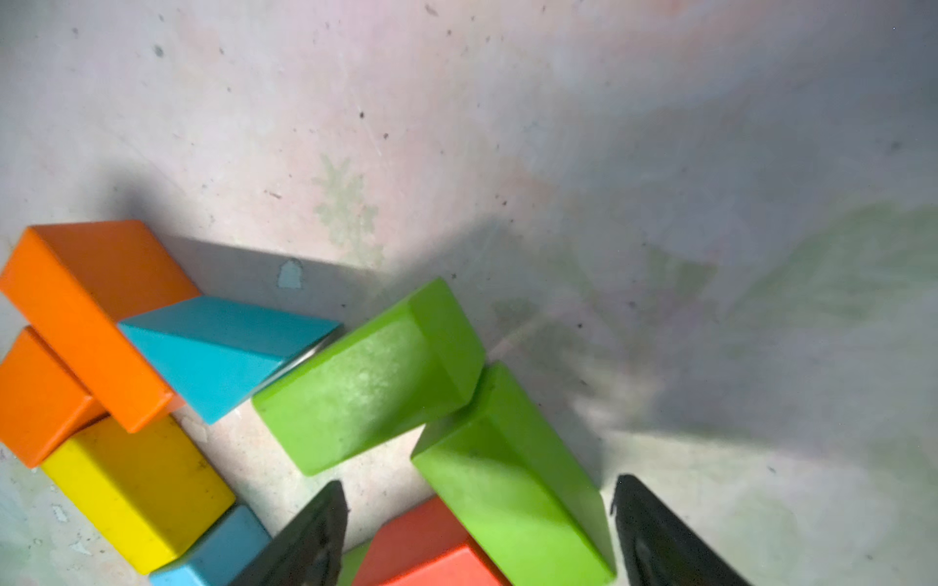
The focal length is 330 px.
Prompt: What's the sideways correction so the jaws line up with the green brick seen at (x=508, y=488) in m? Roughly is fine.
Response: right 0.01

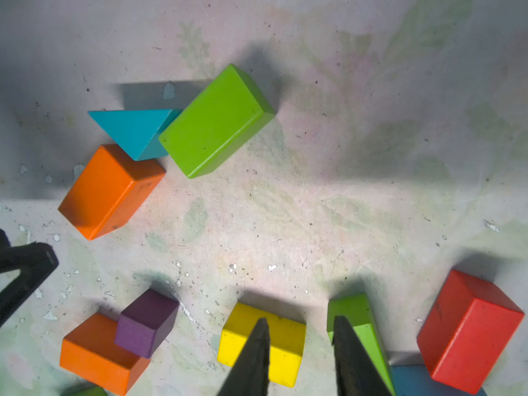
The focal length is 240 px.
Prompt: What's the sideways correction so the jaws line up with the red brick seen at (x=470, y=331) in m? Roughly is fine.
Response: right 0.10

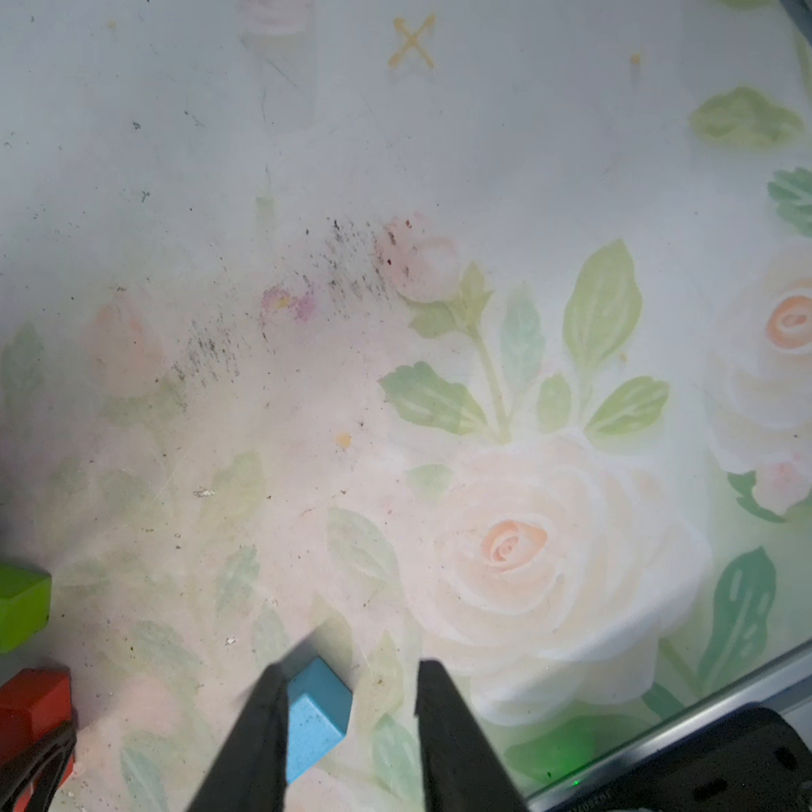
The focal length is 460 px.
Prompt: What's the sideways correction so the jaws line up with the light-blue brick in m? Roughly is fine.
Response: left 0.01

